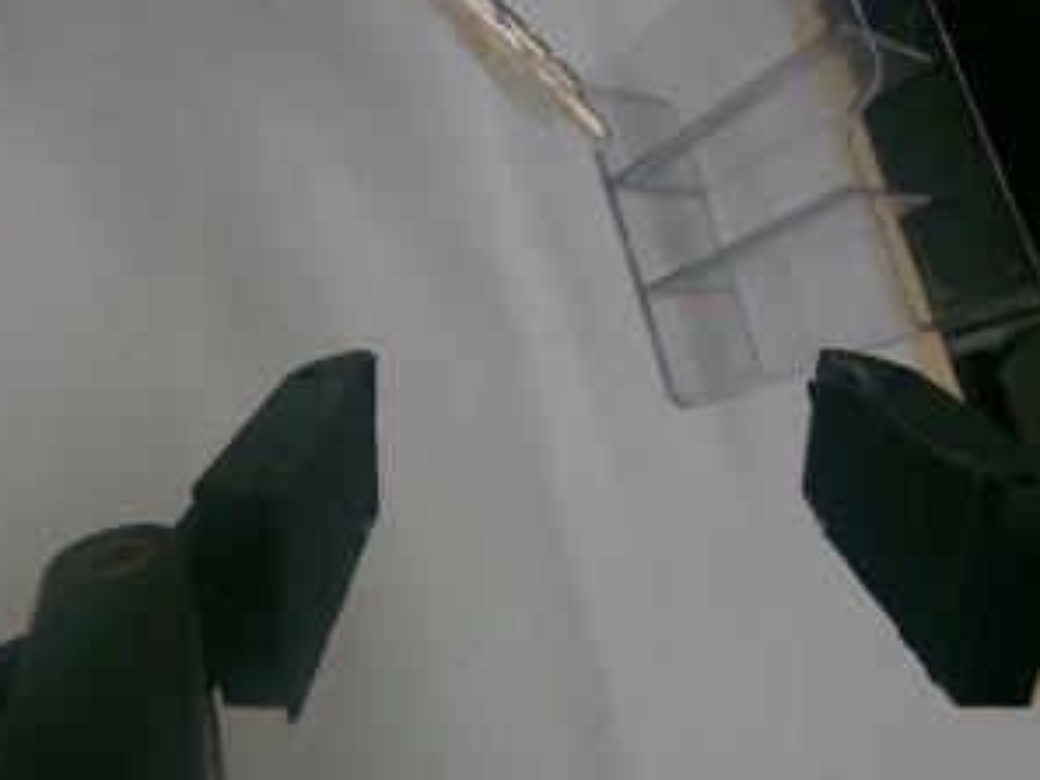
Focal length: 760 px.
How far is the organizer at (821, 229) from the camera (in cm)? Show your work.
True span ~ 11.4 cm
Edge pixels: (615, 208), (967, 102)
Span in pixels = sqrt((967 - 615)**2 + (208 - 102)**2) = 368 px
Distance = focal length * true span / span in pixels = 760 * 11.4 / 368 = 23.5 cm
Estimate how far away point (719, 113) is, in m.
0.233
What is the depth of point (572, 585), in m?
0.210
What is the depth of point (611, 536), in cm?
22.4
